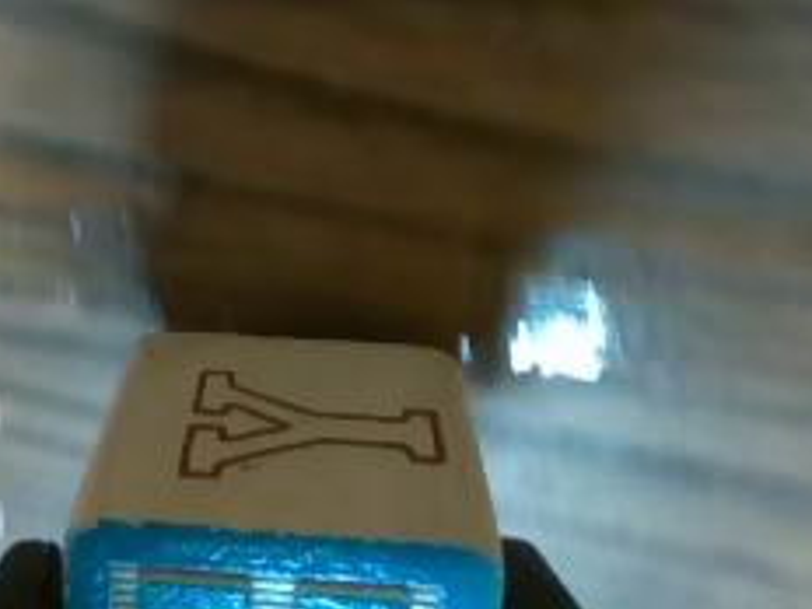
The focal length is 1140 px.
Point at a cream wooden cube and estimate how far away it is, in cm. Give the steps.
Location: (281, 540)
Endpoints: (67, 582), (498, 586)
Size in pixels = sqrt((498 - 67)**2 + (586 - 582)**2) = 431 px
True size ~ 2.9 cm
Depth = focal length * true size / size in pixels = 1140 * 2.9 / 431 = 7.7 cm
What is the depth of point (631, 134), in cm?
9.4
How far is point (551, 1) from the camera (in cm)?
9.0
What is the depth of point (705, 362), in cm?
10.3
